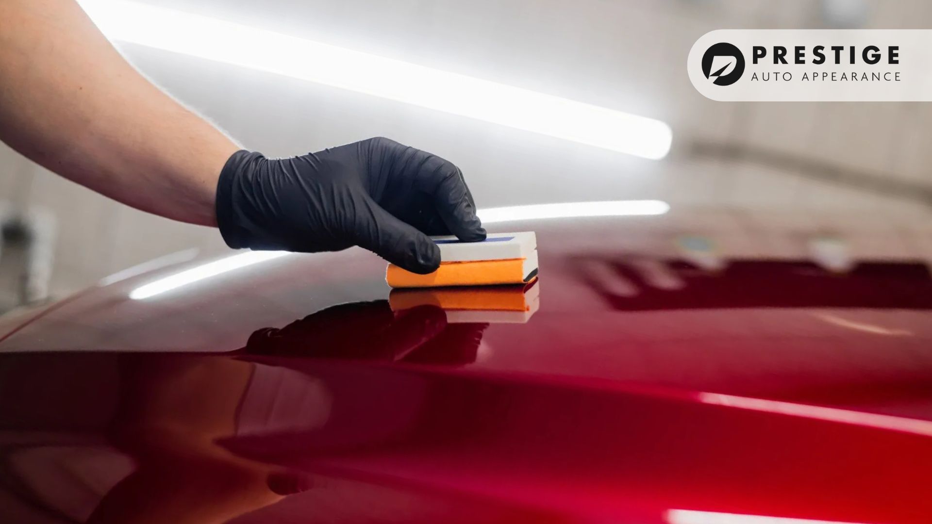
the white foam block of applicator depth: 0.460 m
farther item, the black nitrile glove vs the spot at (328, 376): the black nitrile glove
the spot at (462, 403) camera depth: 0.324 m
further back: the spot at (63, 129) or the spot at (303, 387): the spot at (63, 129)
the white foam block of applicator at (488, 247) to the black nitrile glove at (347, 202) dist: 0.101 m
